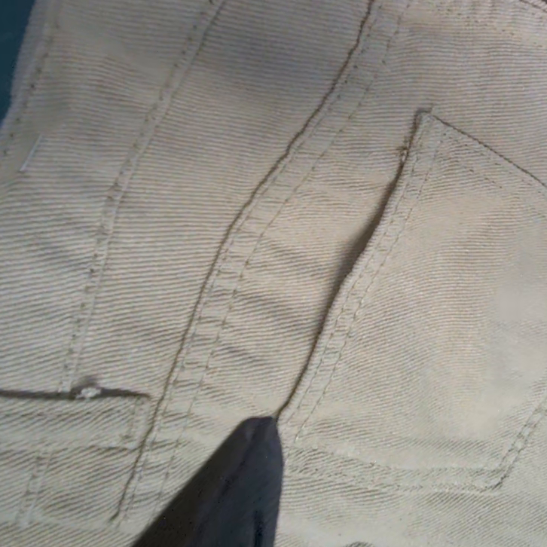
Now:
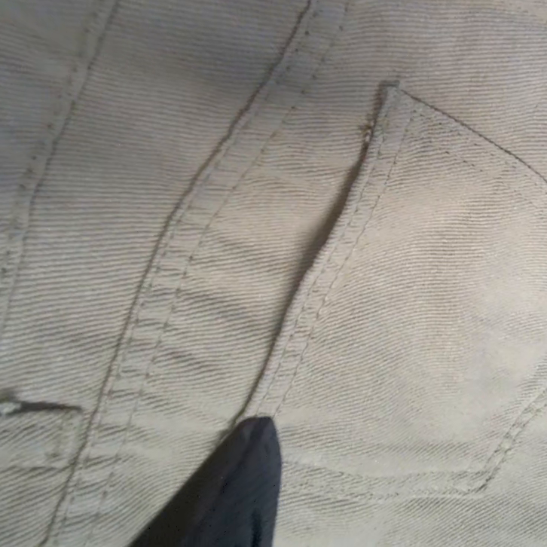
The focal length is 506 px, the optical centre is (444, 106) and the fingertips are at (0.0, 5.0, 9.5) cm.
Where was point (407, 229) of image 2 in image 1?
[434, 239]
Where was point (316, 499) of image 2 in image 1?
[349, 488]
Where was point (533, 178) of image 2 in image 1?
[546, 194]
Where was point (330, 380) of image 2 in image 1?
[364, 377]
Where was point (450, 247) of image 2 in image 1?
[471, 256]
